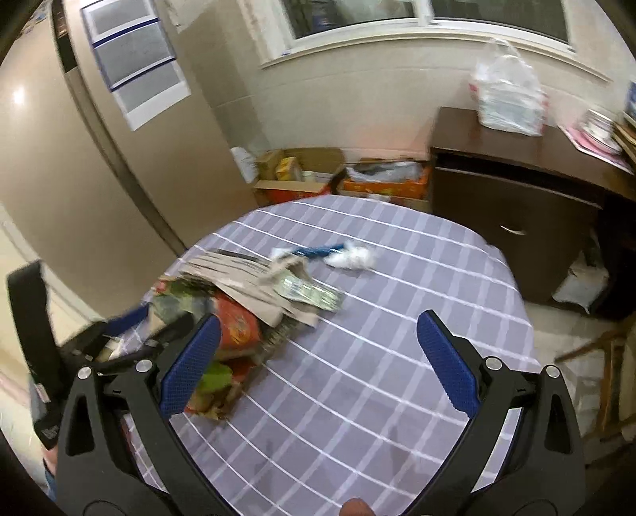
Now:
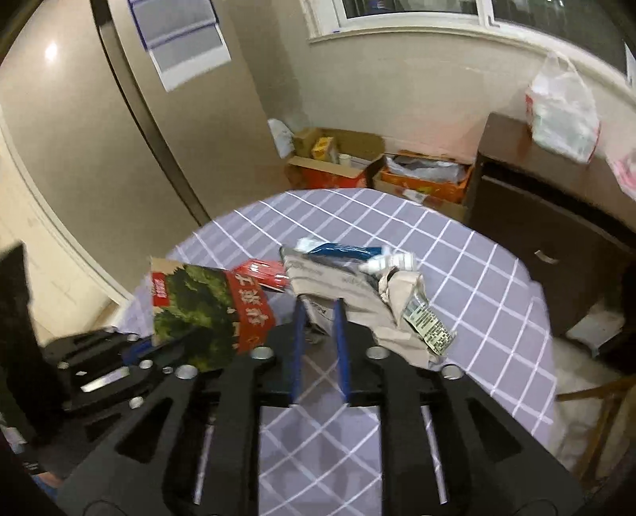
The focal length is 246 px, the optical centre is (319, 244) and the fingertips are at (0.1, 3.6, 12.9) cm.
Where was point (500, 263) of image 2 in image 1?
[456, 236]
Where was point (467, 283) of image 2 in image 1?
[428, 258]
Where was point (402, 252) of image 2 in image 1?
[364, 242]
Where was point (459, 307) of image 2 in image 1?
[421, 277]
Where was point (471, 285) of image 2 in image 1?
[432, 258]
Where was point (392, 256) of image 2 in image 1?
[353, 244]
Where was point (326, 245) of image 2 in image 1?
[299, 250]
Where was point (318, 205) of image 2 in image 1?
[284, 215]
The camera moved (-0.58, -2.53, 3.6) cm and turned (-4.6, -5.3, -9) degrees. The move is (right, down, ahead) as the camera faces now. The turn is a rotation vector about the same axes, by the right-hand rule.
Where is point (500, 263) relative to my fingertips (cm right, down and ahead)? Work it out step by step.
In image 1: (456, 236)
Lens distortion: too large to triangulate
Depth ≈ 22.0 cm
Right of the camera ≈ 20.2 cm
Down from the camera ≈ 2.1 cm
From the fingertips = (right, down, depth) - fingertips = (20.2, 2.1, 22.0) - (0.1, 3.6, 12.9) = (20.1, -1.5, 9.1) cm
Is that point where the fingertips would close? no
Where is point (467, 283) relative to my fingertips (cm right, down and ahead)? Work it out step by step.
In image 1: (428, 258)
Lens distortion: too large to triangulate
Depth ≈ 21.8 cm
Right of the camera ≈ 15.2 cm
Down from the camera ≈ 4.0 cm
From the fingertips = (right, down, depth) - fingertips = (15.2, 4.0, 21.8) - (0.1, 3.6, 12.9) = (15.1, 0.4, 8.9) cm
Is that point where the fingertips would close? no
